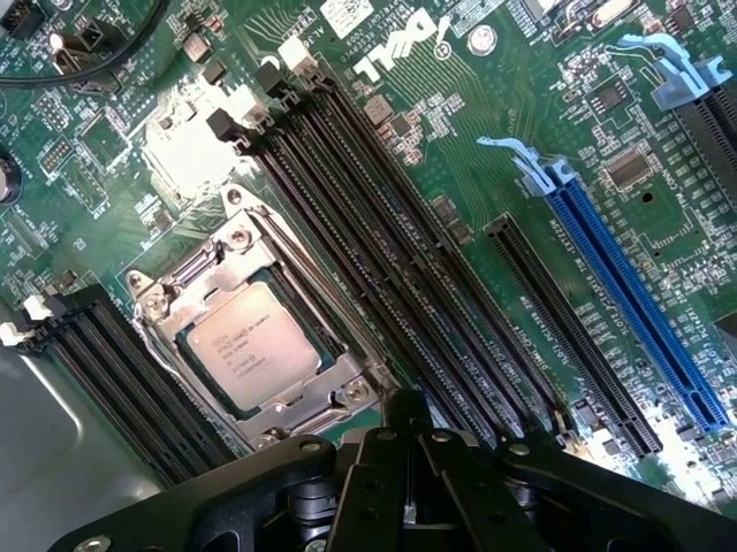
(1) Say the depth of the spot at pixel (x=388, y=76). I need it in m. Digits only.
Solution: 0.14
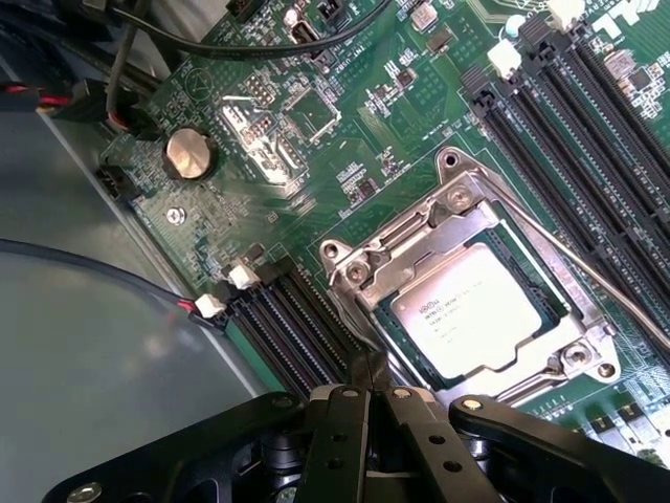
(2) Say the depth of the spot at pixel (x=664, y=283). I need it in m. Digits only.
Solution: 0.14
